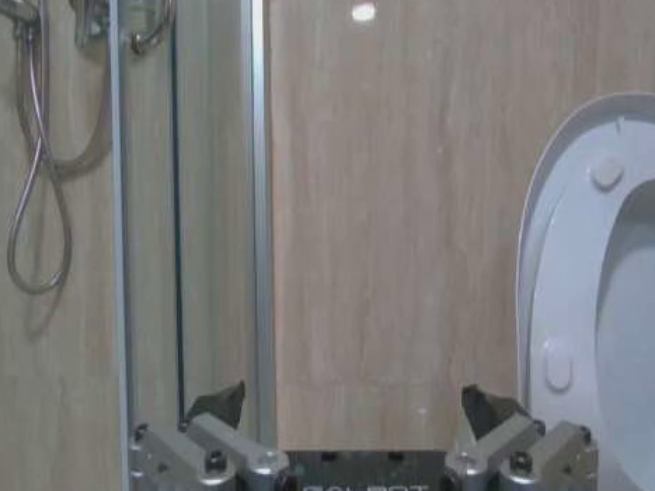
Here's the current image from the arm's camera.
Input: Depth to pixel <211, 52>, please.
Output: 70.1 cm
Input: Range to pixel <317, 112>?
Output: 91.8 cm
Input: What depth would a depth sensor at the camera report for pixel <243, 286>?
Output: 82.6 cm
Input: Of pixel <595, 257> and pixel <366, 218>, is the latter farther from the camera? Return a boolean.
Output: true
